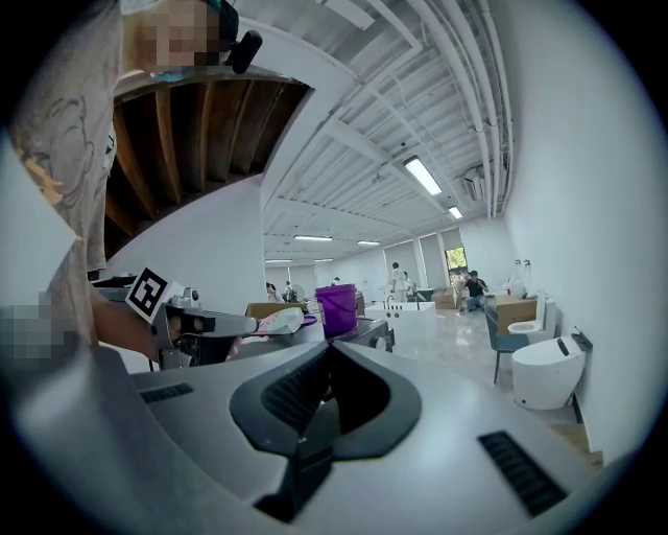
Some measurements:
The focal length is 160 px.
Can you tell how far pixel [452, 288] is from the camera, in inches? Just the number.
141.5
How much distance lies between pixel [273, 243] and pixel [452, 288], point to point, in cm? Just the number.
483.3
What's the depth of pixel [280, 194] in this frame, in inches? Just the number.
97.4
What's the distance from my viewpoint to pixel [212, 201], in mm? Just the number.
1380
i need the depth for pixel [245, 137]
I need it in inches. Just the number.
42.1
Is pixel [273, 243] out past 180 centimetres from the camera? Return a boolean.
True
